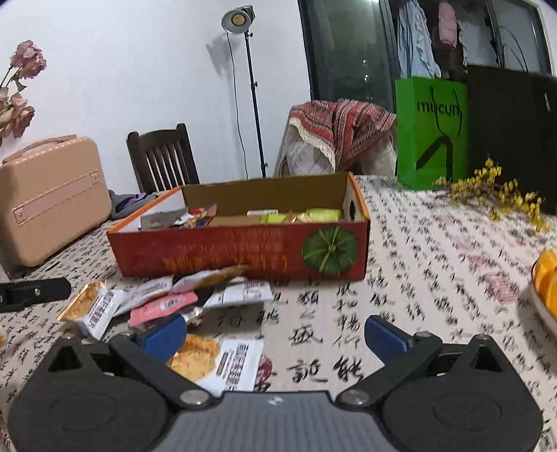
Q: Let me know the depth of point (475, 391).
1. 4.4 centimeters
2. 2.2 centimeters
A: 1
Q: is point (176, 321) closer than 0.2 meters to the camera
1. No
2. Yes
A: 2
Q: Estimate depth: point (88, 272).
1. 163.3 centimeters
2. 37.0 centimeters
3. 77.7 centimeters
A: 2
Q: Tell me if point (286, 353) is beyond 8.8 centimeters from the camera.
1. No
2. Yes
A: 2
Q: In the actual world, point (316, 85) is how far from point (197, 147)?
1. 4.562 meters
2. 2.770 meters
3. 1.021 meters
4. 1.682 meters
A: 3
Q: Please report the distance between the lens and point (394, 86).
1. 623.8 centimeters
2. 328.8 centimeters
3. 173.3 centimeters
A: 3
